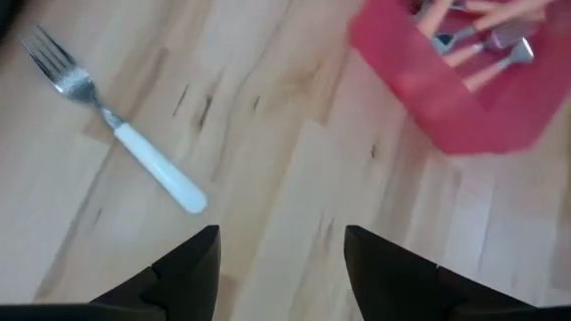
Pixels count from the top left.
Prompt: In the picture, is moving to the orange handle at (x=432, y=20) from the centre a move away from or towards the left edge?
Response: away from

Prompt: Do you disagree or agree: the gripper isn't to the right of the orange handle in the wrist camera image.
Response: agree

